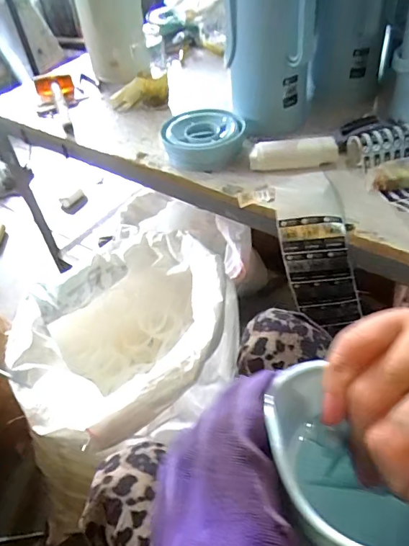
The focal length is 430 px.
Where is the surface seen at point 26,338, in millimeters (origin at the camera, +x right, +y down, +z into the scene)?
(-265, 97, 635)

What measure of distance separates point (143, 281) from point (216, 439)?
0.643 metres

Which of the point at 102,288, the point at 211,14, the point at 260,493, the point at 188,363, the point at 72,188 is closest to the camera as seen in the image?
the point at 260,493

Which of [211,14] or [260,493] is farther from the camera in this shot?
[211,14]

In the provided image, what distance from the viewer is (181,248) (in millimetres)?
768

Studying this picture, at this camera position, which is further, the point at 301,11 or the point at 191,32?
the point at 191,32

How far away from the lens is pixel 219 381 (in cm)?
64.3

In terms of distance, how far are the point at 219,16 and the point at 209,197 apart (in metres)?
0.747

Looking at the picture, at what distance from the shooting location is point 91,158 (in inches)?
33.76

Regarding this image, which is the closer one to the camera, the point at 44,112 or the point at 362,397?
the point at 362,397

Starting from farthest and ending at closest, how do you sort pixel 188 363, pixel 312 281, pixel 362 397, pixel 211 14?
pixel 211 14
pixel 312 281
pixel 188 363
pixel 362 397

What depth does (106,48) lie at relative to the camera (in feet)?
3.403

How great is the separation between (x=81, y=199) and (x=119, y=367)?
1.191m

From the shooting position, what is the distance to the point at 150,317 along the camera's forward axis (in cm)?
82.3

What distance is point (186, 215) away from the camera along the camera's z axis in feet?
4.010

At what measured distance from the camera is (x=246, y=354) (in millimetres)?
544

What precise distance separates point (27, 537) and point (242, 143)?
0.874m

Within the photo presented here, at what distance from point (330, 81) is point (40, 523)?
1.161 meters

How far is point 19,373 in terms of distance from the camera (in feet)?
2.011

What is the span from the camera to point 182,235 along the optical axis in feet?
2.528

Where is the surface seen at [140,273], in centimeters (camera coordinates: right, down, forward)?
(-11.8, 0.1, 77.9)

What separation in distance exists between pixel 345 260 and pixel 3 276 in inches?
53.11

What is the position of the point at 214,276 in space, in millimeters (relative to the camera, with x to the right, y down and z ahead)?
(17, 5, 708)
